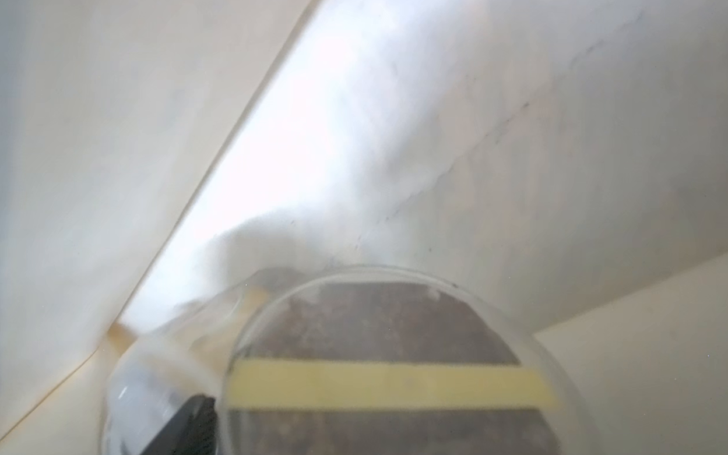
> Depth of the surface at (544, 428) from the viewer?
7.5 centimetres
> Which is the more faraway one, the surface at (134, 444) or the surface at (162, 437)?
the surface at (134, 444)
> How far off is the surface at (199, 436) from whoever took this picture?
8.7 centimetres
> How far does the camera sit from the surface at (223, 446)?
6.9 centimetres
